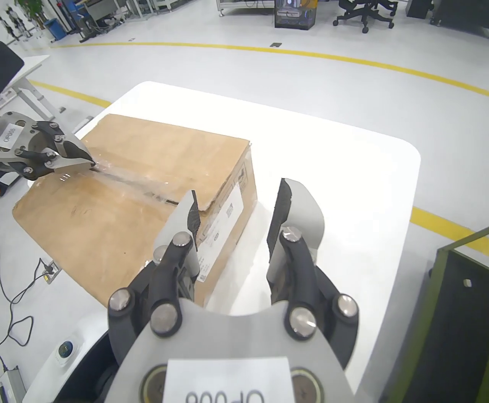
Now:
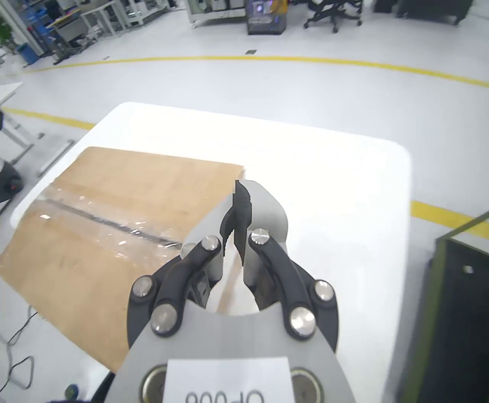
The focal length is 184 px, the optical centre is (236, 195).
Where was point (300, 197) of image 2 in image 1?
[304, 186]
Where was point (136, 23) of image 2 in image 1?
[164, 7]
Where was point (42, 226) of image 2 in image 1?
[59, 180]
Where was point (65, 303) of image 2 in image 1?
[72, 247]
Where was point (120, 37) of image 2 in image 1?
[147, 20]
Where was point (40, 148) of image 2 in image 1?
[60, 121]
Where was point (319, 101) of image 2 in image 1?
[339, 101]
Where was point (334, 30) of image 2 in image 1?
[364, 30]
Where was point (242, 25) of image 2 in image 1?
[269, 17]
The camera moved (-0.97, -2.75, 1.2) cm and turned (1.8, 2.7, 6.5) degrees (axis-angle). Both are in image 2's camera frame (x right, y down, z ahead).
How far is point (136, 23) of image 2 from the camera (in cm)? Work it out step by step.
In image 1: (164, 7)
Lens distortion: too large to triangulate
Depth by eye ≈ 376.1 cm
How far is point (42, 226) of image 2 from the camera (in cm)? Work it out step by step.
In image 1: (59, 180)
Lens distortion: too large to triangulate
Depth by eye ≈ 24.6 cm
